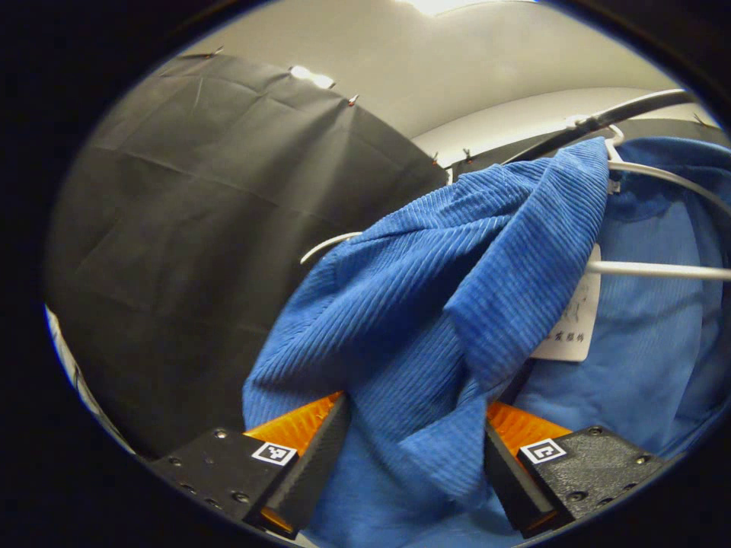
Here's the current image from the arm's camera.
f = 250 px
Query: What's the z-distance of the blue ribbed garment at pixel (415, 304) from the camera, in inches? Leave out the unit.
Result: 4.2
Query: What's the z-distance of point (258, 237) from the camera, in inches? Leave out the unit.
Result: 22.9
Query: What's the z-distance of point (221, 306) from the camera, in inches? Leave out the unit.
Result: 20.2
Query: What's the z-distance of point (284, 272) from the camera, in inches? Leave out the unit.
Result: 24.4
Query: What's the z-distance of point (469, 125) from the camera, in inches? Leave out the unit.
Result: 68.0
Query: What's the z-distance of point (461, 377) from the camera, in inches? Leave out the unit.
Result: 3.6
